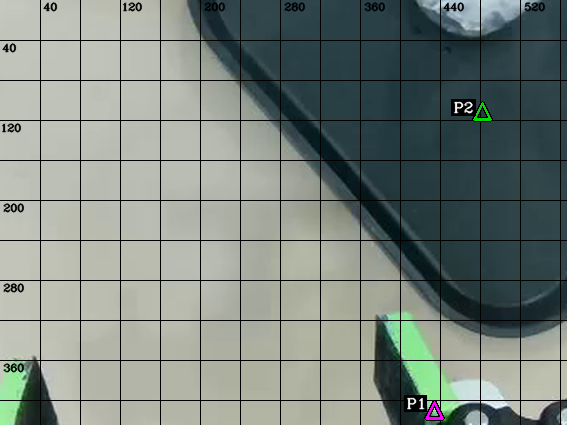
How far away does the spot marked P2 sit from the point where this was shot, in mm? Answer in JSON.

{"answer_mm": 296}

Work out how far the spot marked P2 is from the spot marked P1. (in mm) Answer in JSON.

{"answer_mm": 220}

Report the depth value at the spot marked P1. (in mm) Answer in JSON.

{"answer_mm": 108}

